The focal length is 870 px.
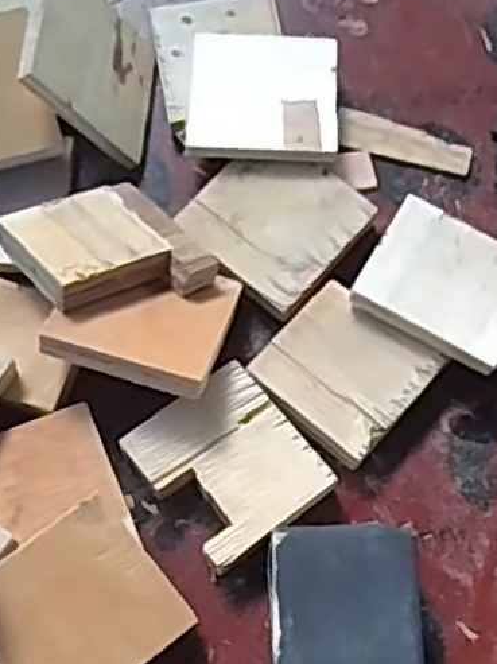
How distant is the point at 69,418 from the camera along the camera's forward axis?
1.558 feet

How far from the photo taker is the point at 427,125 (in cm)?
58.6

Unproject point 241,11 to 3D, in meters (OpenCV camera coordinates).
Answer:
(-0.005, -0.203, 0.598)

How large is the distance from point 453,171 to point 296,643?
31.7cm

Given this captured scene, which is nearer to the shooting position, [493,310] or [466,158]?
[493,310]

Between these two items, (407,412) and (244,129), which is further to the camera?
(244,129)

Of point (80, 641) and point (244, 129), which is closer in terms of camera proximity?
point (80, 641)

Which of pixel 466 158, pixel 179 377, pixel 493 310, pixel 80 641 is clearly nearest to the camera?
pixel 80 641

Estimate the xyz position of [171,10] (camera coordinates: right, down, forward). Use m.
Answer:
(-0.051, -0.208, 0.608)

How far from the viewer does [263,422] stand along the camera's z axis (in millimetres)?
474

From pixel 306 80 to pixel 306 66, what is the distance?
0.011 meters

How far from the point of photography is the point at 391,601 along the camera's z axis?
0.413 meters

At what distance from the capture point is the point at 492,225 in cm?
55.5

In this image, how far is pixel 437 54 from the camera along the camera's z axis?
611 millimetres

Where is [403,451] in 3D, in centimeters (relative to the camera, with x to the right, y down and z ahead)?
(8.8, 6.9, 48.8)

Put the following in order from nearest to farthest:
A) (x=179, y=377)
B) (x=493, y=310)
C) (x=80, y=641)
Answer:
(x=80, y=641)
(x=179, y=377)
(x=493, y=310)

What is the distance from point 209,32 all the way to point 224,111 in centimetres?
6.2

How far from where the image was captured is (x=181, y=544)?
460 millimetres

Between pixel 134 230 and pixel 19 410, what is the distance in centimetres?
11.9

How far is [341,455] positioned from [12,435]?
0.596 ft

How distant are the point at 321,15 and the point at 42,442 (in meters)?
0.348

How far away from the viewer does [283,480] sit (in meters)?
0.456

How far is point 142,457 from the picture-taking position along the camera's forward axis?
18.26 inches
